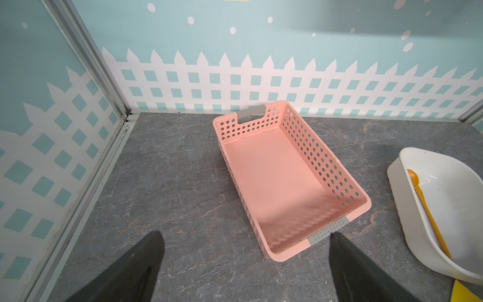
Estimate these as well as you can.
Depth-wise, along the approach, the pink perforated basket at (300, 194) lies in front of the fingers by 235 millimeters.
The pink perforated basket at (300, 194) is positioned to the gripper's right.
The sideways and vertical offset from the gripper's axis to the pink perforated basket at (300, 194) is 132 millimeters to the right and 177 millimeters down.
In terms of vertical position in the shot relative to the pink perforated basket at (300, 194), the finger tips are further down.
